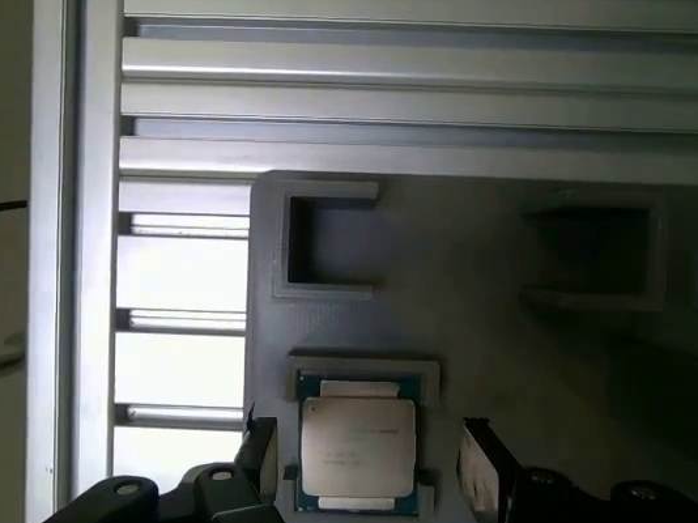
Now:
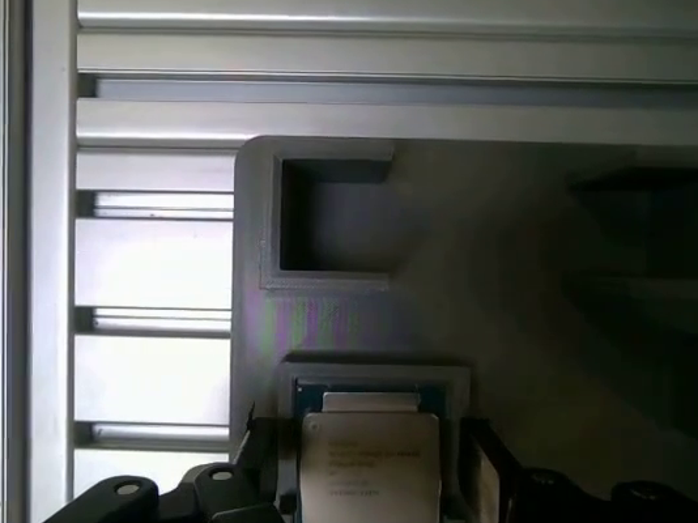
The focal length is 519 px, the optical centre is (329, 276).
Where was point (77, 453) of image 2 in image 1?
[116, 430]
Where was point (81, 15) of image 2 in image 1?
[125, 67]
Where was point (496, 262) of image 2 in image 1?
[463, 276]
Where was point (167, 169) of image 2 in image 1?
[194, 195]
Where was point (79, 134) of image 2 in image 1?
[121, 165]
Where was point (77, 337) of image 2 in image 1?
[117, 334]
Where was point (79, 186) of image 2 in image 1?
[120, 208]
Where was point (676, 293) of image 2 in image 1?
[597, 304]
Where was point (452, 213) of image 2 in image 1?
[428, 236]
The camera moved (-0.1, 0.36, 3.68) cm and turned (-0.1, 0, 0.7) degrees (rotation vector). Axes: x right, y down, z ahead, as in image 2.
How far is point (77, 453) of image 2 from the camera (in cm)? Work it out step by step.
Match in image 1: (116, 430)
Lens distortion: small
Corrected for the turn = (116, 430) rotated by (0.1, 0, -0.7) degrees = (118, 432)
Shift in x = 118 - 77 = 41 px
Pixels from centre = 118 - 329 = -211 px
Depth = (focal length * move right - pixels from centre * move ahead) / shift = (519 * (-0.1) - (-211) * 3.68) / 41 = (-51.9 - (-776.48)) / 41 = 724.58 / 41 = 17.7 cm
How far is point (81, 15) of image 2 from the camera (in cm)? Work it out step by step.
Match in image 1: (125, 67)
Lens distortion: small
Corrected for the turn = (125, 67) rotated by (0.1, 0, -0.7) degrees = (122, 68)
Shift in y = 68 - 15 = 53 px
Pixels from centre = 68 - 276 = -208 px
Depth = (focal length * move down - pixels from centre * move ahead) / shift = (519 * 0.36 - (-208) * 3.68) / 53 = (186.84 - (-765.44)) / 53 = 952.28 / 53 = 18.0 cm
